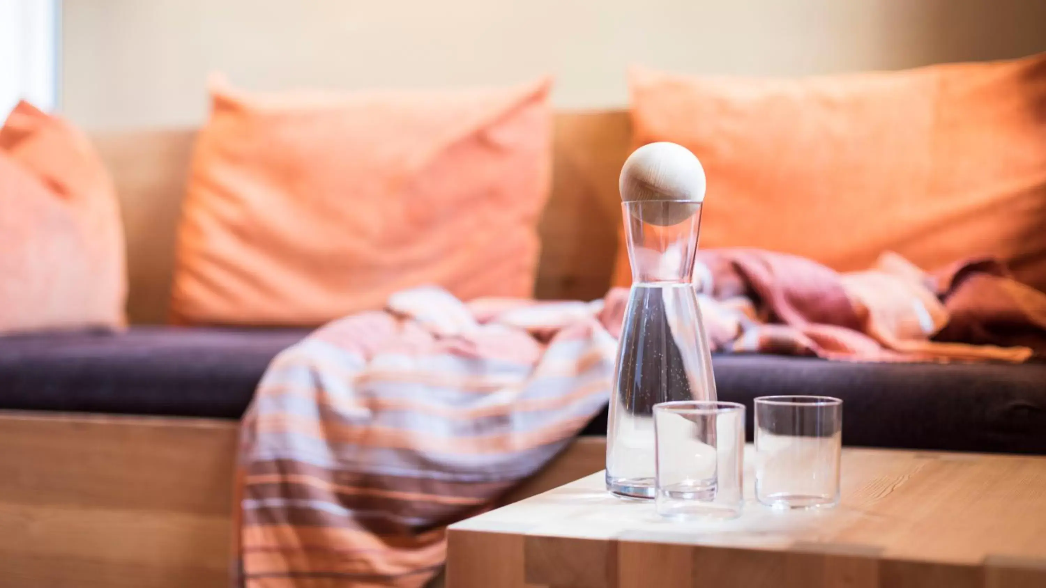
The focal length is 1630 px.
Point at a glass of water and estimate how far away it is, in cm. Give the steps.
Pixel: (699, 458)
Edges: (698, 517), (699, 400)
Apparent size = √((699 − 698)² + (517 − 400)²) = 117 px
Actual size ≈ 8.8 cm
Distance from the camera = focal length × actual size ÷ apparent size = 1630 × 8.8 ÷ 117 = 122.6 cm
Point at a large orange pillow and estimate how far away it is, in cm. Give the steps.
Pixel: (361, 200)
Edges: (179, 234), (549, 165)
Apparent size = √((549 − 179)² + (234 − 165)²) = 376 px
Actual size ≈ 60.4 cm
Distance from the camera = focal length × actual size ÷ apparent size = 1630 × 60.4 ÷ 376 = 261.8 cm
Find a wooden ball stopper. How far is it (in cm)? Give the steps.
Pixel: (663, 182)
Edges: (626, 160), (700, 204)
Apparent size = √((700 − 626)² + (204 − 160)²) = 86 px
Actual size ≈ 7.0 cm
Distance from the camera = focal length × actual size ÷ apparent size = 1630 × 7.0 ÷ 86 = 132.7 cm
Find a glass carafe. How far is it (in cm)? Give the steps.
Pixel: (655, 338)
Edges: (636, 497), (674, 201)
Apparent size = √((674 − 636)² + (497 − 201)²) = 298 px
Actual size ≈ 24.5 cm
Distance from the camera = focal length × actual size ÷ apparent size = 1630 × 24.5 ÷ 298 = 134.0 cm
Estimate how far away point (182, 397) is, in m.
2.022
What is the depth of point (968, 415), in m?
1.737
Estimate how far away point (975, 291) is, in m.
2.079
